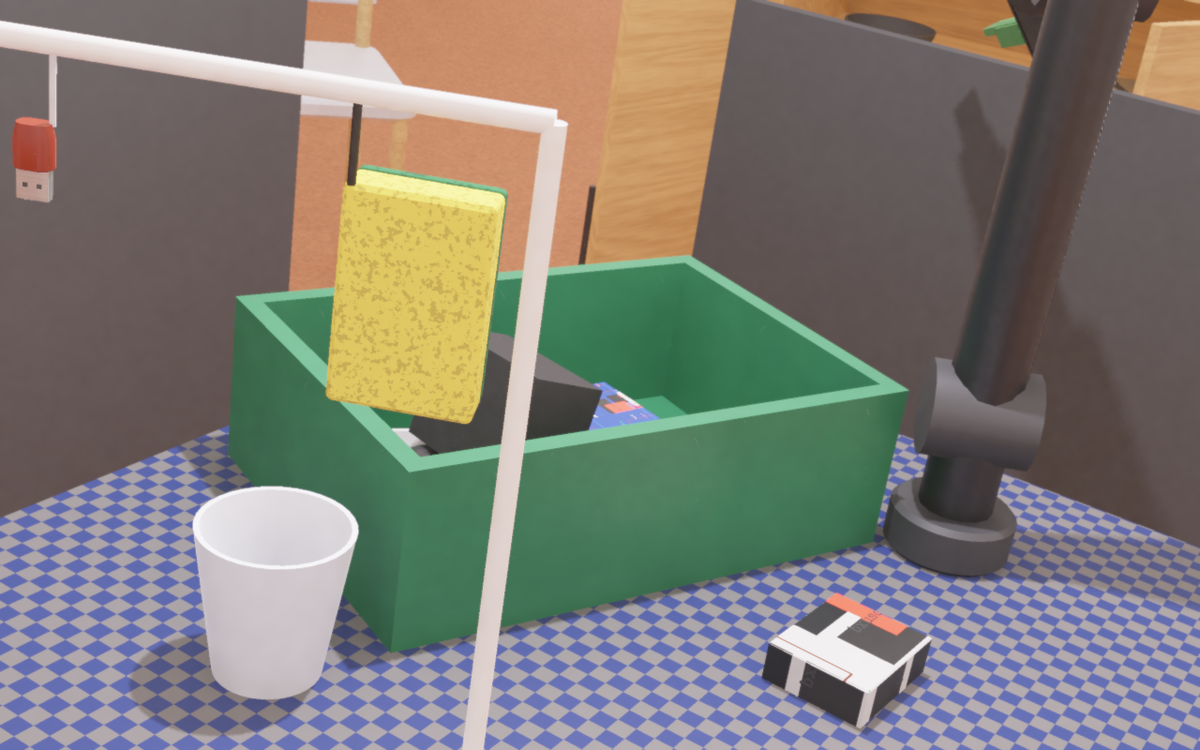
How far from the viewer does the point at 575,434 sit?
3.144 ft

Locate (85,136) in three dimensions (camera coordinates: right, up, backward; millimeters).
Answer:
(-443, 205, -1380)

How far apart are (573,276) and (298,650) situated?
17.10 inches

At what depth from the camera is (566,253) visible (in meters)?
3.516

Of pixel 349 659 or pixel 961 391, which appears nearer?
pixel 349 659

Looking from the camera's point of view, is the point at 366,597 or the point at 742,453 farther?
the point at 742,453

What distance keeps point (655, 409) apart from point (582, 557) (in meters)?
0.317

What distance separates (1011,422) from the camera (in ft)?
3.519

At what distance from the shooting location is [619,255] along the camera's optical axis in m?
2.267

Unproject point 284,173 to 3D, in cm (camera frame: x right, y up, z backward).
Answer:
(-31.7, 20.2, -161.1)

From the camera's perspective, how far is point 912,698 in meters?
0.967

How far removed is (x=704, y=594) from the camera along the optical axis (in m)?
1.043

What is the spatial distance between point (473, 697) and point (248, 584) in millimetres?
224

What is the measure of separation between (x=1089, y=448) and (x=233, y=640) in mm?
971

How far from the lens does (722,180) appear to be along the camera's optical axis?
1699mm

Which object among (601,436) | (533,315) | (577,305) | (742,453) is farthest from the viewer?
(577,305)

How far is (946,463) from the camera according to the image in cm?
110.2
